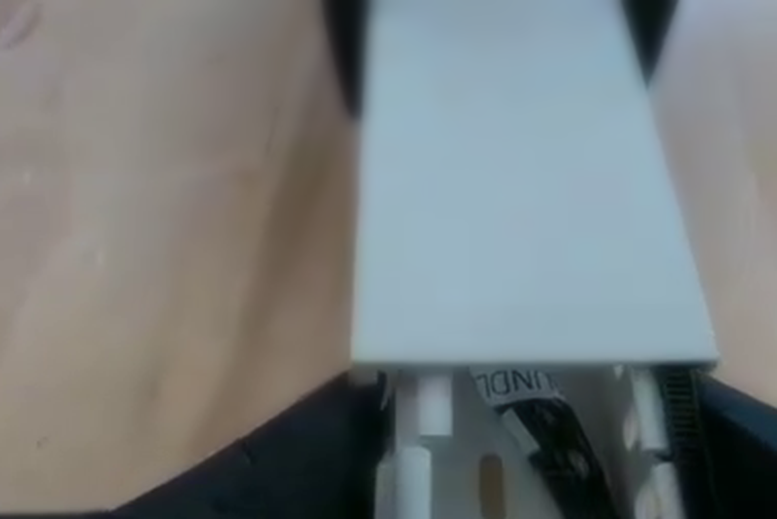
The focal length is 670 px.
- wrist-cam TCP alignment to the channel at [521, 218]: Right by 2 mm, up by 31 mm
